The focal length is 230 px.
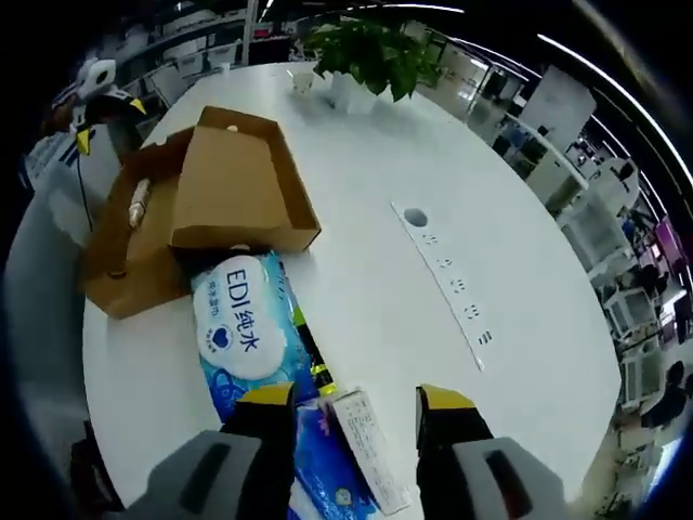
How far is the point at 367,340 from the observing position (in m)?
0.246

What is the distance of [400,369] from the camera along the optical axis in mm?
237

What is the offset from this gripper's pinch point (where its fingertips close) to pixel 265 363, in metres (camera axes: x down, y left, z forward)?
(0.007, 0.079, 0.025)

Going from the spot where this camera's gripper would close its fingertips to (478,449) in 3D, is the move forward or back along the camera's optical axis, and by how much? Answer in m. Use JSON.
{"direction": "back", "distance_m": 0.076}

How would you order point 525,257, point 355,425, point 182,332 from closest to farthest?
point 355,425 < point 182,332 < point 525,257

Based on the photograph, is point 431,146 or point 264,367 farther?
point 431,146

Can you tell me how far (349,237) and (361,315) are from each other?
4.38 inches

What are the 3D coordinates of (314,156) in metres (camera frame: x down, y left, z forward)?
(-0.234, 0.081, 0.387)

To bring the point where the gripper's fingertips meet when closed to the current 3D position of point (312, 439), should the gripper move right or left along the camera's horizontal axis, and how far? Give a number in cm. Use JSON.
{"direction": "left", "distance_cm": 4.5}

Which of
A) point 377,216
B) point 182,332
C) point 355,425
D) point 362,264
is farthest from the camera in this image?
point 377,216

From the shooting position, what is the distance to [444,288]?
0.300 m

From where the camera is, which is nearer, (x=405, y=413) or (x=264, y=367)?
(x=264, y=367)

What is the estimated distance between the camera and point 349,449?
0.151 metres

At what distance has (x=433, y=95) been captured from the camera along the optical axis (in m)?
3.244

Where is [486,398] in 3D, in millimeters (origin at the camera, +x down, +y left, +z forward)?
(154, -169, 233)

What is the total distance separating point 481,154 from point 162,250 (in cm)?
83.5

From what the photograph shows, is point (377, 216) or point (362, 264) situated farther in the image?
point (377, 216)

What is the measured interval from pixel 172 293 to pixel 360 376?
0.776 feet

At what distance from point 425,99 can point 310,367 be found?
1.228m

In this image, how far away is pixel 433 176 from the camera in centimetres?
43.6

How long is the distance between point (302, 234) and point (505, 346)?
314 mm

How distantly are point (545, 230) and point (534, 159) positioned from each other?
3.771 m

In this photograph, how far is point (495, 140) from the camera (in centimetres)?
267.9

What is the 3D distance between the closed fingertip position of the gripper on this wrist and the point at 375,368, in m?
0.113

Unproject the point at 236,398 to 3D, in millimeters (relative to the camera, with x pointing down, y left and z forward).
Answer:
(93, 94, 144)

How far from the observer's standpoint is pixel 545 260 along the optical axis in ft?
1.324

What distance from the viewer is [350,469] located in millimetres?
139
